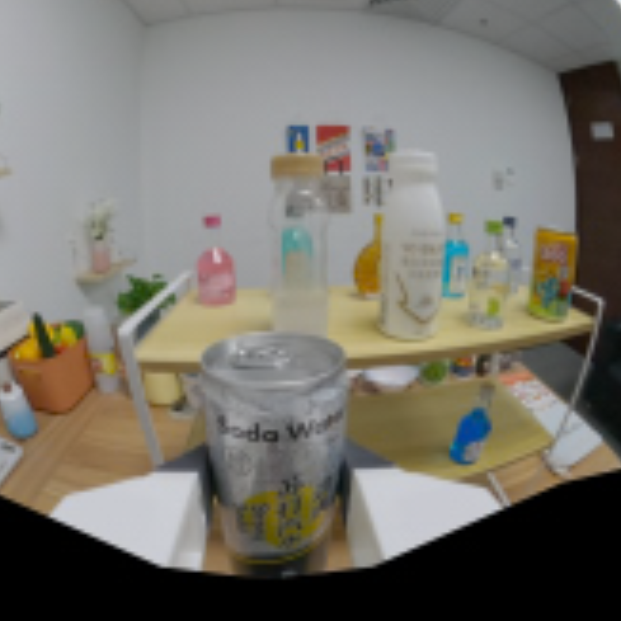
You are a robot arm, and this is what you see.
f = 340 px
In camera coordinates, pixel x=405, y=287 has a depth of 9.7 inches.
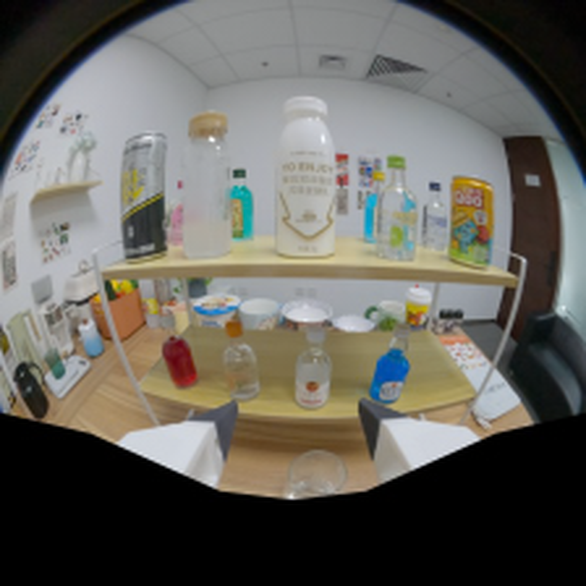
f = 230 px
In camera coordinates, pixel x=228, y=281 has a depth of 85.4 inches.
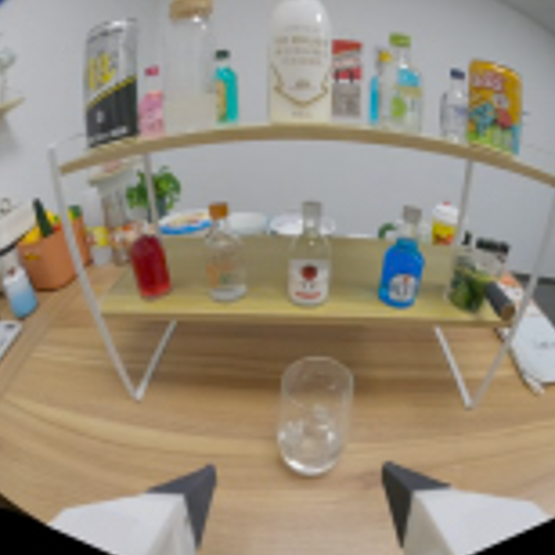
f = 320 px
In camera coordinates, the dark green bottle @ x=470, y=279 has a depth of 10.8 inches.
